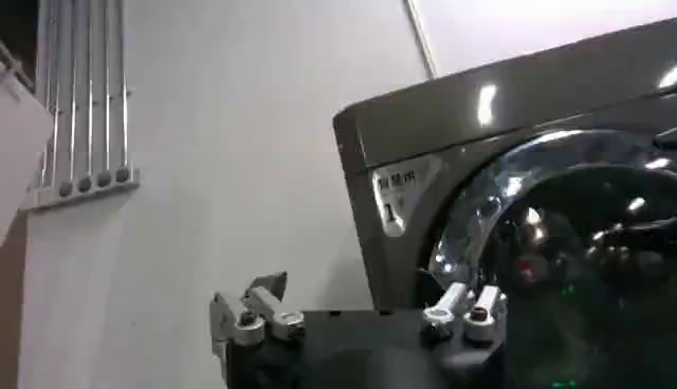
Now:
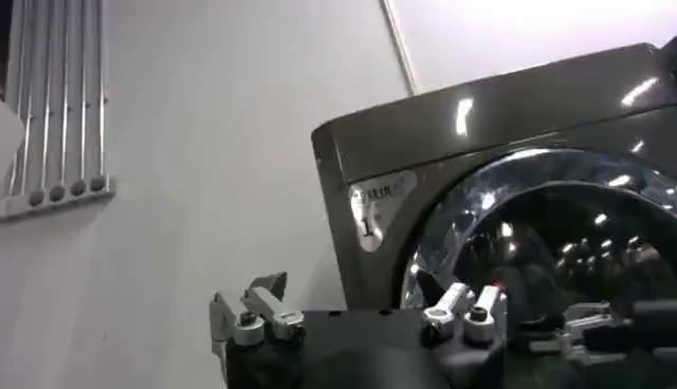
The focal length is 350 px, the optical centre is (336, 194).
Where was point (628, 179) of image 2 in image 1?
[668, 160]
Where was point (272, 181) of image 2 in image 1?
[291, 170]
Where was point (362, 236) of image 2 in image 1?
[385, 221]
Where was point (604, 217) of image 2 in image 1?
[642, 200]
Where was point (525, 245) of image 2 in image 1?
[553, 232]
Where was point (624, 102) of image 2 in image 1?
[663, 80]
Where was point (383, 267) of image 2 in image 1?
[407, 254]
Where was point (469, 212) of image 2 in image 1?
[495, 198]
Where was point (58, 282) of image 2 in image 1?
[88, 270]
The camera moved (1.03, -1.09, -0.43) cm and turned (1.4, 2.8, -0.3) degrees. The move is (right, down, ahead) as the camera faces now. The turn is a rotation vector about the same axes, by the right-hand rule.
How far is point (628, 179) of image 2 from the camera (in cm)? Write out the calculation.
Same point in image 1: (668, 160)
Lens distortion: small
Without the rotation = (668, 160) rotated by (-1.4, -2.8, 0.3) degrees = (636, 172)
Disparity in x = 636 - 628 = 8 px, too small to triangulate
Depth ≈ 52.9 cm
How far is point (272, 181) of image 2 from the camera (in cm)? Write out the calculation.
Same point in image 1: (291, 170)
Lens distortion: small
Without the rotation = (291, 170) rotated by (-1.4, -2.8, 0.3) degrees = (274, 178)
Disparity in y = 178 - 181 = -3 px, too small to triangulate
Depth ≈ 152.9 cm
